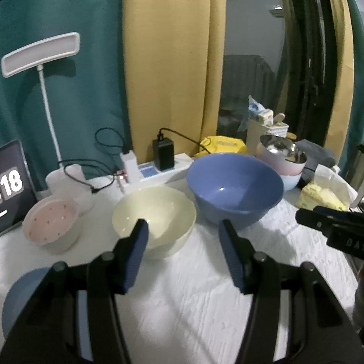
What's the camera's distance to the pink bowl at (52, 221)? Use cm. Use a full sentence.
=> Seen from the camera, the pink bowl at (52, 221) lies at a depth of 26.5 cm.
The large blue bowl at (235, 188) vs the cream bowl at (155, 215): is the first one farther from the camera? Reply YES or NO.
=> YES
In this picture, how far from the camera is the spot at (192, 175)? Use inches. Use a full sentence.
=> Measured from the camera, the spot at (192, 175) is 11.3 in away.
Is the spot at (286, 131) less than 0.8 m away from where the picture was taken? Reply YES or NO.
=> YES
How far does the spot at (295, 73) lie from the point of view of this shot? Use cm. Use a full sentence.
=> From the viewpoint of this photo, the spot at (295, 73) is 74.6 cm away.
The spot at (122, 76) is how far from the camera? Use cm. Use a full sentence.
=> The estimated depth of the spot at (122, 76) from the camera is 31.6 cm.
